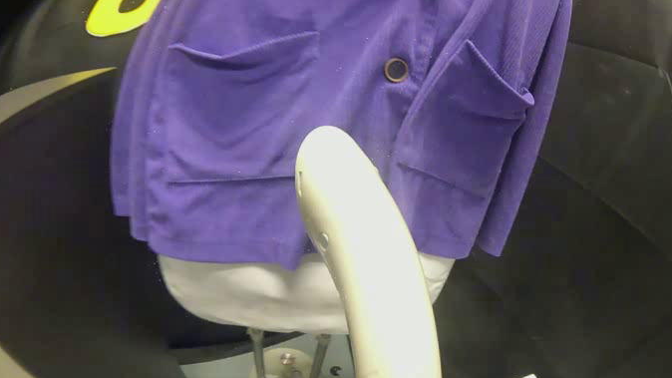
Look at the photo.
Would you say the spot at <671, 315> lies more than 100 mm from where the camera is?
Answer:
yes
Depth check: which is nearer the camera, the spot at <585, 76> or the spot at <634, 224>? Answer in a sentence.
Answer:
It looks like the spot at <634, 224> is nearer.
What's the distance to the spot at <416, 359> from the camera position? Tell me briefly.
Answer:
Somewhere near 89 mm.
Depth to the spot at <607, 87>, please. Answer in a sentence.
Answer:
It's 430 mm away.
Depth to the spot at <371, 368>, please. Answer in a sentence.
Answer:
Its depth is about 91 mm.
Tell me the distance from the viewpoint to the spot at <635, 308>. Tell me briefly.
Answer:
325 mm from the camera.
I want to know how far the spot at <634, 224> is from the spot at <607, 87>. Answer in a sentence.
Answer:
The distance is about 303 mm.
